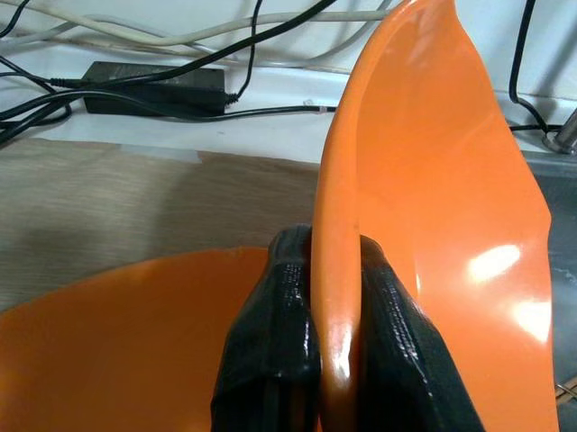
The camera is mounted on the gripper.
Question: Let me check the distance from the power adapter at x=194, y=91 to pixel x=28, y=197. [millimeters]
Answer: Estimated: 155 millimeters.

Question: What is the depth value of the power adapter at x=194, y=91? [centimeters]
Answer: The camera is 31.7 centimeters from the power adapter at x=194, y=91.

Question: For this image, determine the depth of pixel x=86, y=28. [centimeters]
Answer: Estimated at 35.0 centimeters.

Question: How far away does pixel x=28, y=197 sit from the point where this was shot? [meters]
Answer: Maybe 0.224 meters.

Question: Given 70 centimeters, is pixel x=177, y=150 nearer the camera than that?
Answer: yes

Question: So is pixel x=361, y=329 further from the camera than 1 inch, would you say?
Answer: yes

